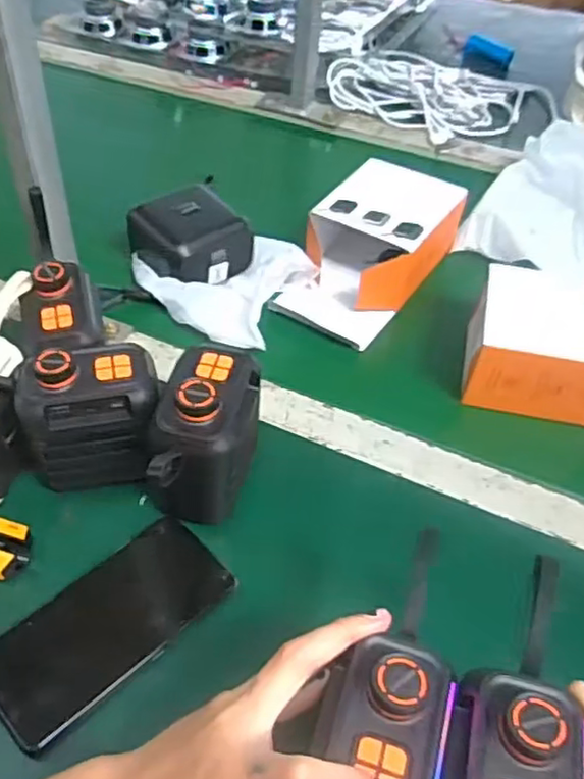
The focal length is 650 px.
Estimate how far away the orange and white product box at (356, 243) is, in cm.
57.7
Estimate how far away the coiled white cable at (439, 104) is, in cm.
77.5
